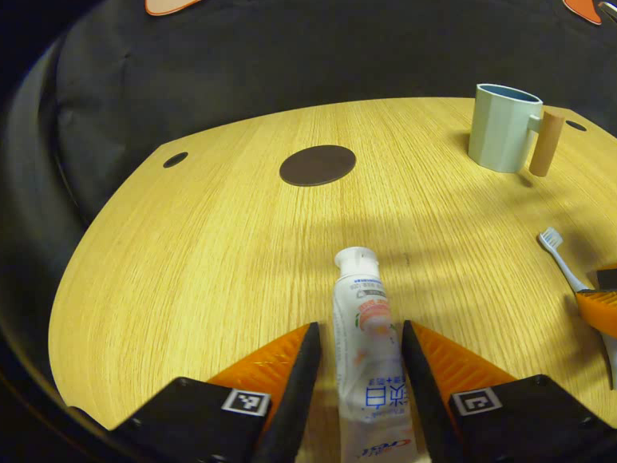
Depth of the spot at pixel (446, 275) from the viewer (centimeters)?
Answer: about 17.4 cm
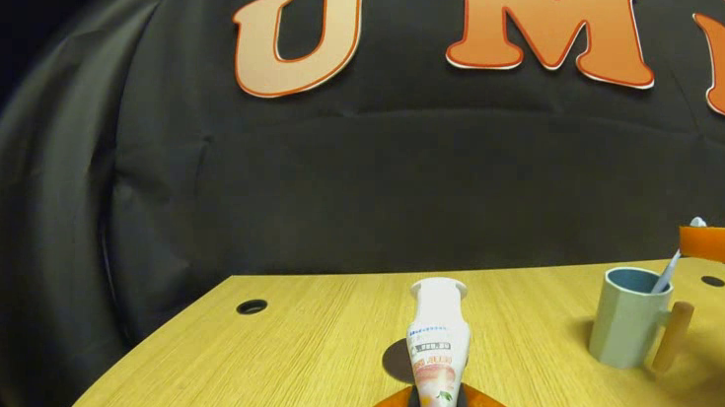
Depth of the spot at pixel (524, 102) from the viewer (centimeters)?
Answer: about 45.1 cm
